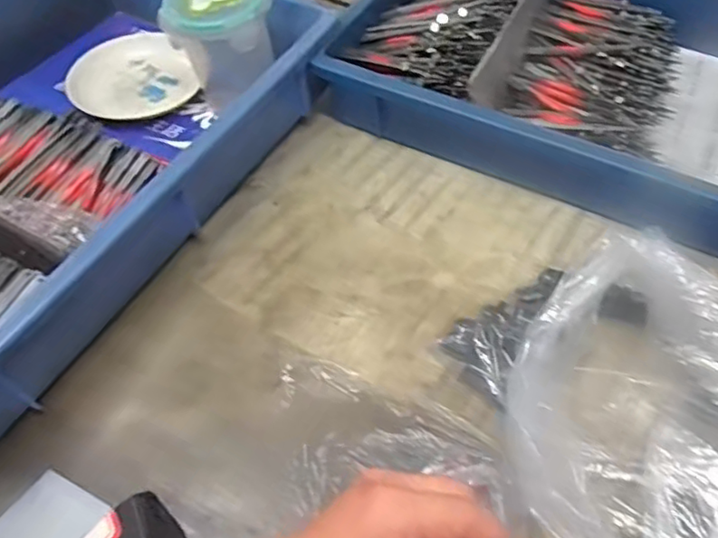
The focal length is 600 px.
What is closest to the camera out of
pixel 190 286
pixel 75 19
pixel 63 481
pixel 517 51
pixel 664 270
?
pixel 664 270

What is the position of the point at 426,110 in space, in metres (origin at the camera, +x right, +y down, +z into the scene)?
(0.058, -0.136, 0.500)

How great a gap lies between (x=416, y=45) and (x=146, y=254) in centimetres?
26.1

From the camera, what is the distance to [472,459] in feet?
1.163

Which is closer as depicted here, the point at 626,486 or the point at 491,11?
the point at 626,486

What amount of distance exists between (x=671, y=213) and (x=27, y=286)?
0.473m

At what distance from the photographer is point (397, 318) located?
17.00 inches

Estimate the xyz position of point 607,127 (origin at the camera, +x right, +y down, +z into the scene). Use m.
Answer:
(0.202, -0.115, 0.455)

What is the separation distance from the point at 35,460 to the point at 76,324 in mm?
80

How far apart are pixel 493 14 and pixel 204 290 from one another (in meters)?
0.342

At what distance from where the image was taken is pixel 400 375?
40.8cm

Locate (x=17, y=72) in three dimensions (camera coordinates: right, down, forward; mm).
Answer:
(-303, -179, 577)

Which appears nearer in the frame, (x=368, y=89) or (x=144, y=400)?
(x=144, y=400)

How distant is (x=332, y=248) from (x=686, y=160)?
0.320 meters

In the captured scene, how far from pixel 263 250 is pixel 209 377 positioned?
0.339 feet

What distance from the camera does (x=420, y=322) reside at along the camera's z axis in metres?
0.429

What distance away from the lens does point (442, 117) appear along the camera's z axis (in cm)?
50.7

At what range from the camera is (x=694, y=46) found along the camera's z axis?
1.888 feet

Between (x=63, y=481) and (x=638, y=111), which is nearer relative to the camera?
(x=63, y=481)

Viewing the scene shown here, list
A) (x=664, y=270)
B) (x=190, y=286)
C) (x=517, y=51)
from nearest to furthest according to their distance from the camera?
1. (x=664, y=270)
2. (x=190, y=286)
3. (x=517, y=51)

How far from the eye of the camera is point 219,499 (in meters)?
0.370

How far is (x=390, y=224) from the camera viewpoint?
0.483 meters

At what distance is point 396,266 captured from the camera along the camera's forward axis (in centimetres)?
45.7
